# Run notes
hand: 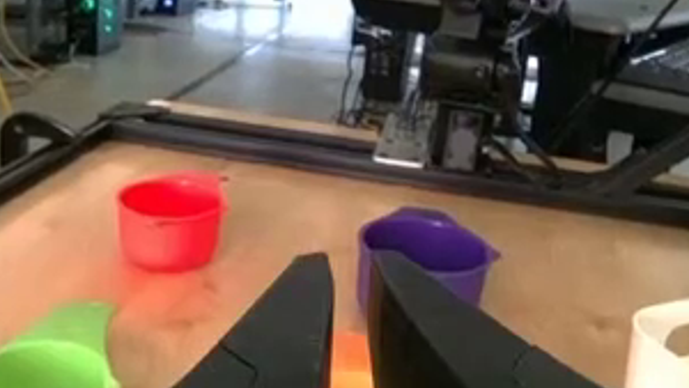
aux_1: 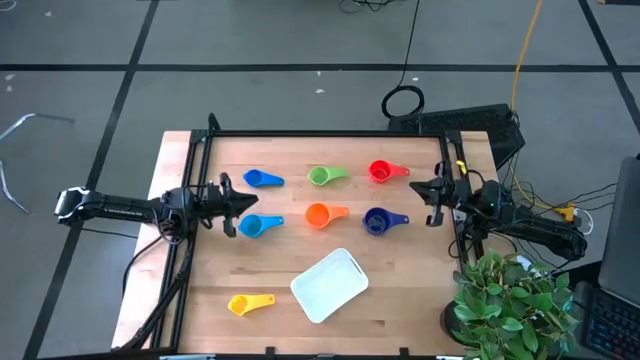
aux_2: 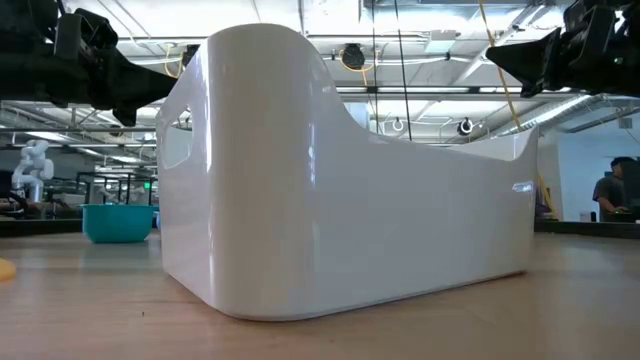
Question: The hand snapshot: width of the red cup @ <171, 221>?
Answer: 0.072 meters

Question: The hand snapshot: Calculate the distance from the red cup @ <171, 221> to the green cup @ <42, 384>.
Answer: 0.162 meters

